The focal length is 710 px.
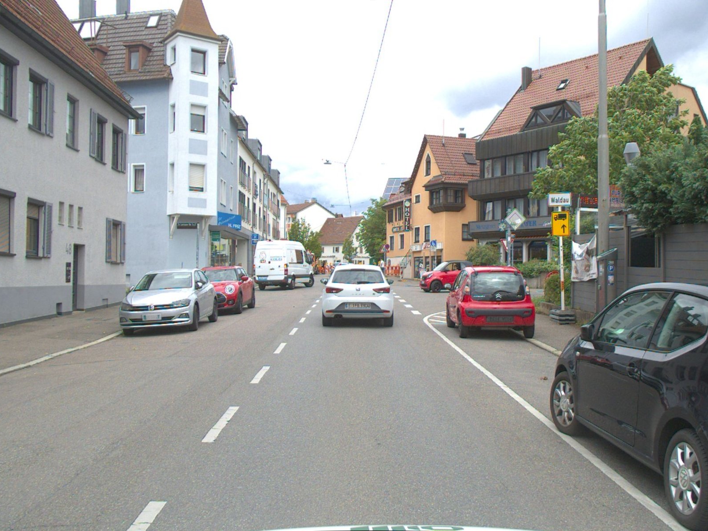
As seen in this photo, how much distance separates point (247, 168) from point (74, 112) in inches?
1715

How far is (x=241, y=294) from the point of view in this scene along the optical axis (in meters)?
22.2

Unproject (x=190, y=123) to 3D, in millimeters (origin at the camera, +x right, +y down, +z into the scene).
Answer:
(-8843, -7338, 38881)

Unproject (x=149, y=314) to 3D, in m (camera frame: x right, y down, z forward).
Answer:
(-4.63, 1.06, 16.28)

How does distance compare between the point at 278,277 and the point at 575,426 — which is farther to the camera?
the point at 278,277

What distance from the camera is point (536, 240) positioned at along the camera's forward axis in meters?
47.1

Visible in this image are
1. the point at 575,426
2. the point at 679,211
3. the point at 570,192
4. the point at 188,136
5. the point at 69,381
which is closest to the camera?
the point at 575,426

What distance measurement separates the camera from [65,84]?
2049 centimetres

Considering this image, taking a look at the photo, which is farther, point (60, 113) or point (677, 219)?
point (60, 113)

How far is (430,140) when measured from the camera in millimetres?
60316

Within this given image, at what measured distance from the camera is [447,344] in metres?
13.7

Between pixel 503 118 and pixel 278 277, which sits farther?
pixel 503 118

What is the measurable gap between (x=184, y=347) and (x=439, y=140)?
49571 millimetres

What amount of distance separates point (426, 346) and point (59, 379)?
6.35 metres

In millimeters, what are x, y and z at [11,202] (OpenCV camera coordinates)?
(-8198, -1432, 17282)

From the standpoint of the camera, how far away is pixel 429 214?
60.2m

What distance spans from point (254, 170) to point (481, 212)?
2705 centimetres

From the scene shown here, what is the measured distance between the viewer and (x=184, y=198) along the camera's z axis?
1521 inches

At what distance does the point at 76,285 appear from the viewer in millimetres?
22102

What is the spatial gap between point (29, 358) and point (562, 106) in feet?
131

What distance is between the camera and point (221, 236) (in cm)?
4170

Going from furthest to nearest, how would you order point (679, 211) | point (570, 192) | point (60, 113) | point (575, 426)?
point (60, 113)
point (570, 192)
point (679, 211)
point (575, 426)

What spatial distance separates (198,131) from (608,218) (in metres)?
33.2
